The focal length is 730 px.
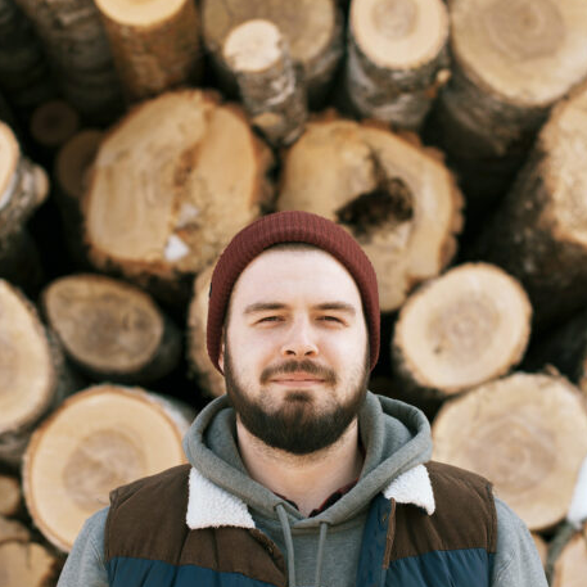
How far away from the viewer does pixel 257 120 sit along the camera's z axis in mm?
2590

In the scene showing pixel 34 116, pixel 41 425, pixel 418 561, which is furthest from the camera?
pixel 34 116

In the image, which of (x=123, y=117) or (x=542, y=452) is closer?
(x=542, y=452)

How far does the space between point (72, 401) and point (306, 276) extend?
1.10 m

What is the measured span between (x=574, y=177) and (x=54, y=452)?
1956 mm

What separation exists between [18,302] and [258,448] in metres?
1.18

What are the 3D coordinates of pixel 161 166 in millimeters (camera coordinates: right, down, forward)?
(-476, -456, 2647)

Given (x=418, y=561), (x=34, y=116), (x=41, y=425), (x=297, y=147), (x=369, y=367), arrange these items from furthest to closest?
(x=34, y=116) > (x=297, y=147) > (x=41, y=425) > (x=369, y=367) > (x=418, y=561)

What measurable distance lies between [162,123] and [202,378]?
957mm

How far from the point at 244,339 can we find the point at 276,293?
0.12 metres

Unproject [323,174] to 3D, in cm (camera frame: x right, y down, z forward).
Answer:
(11, -43, 267)

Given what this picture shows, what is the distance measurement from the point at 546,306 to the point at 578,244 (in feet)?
1.35

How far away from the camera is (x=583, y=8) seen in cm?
278

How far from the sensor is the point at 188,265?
2602mm

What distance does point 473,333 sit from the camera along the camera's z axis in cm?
239

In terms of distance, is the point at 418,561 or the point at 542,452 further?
the point at 542,452

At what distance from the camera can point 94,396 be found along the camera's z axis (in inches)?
89.3

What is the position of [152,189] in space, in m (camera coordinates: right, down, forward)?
(-0.51, -0.37, 2.63)

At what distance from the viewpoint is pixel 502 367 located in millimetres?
2351

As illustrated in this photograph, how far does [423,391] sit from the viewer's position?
2393 mm

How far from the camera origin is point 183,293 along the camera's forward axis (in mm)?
2710

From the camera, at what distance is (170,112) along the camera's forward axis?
2.73m
